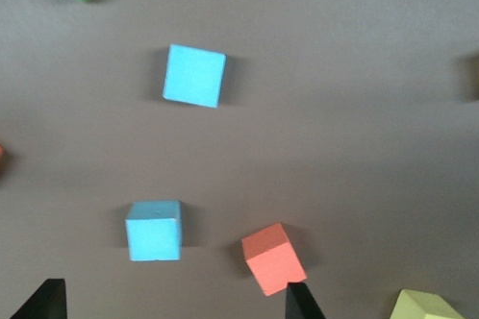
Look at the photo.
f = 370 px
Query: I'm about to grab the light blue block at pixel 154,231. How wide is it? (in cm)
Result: Close to 6.9cm.
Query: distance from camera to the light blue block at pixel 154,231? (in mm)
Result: About 468mm from the camera.
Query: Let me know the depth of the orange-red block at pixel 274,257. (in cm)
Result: The orange-red block at pixel 274,257 sits about 47.9cm away.
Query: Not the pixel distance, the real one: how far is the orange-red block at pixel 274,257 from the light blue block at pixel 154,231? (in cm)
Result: 15.8cm
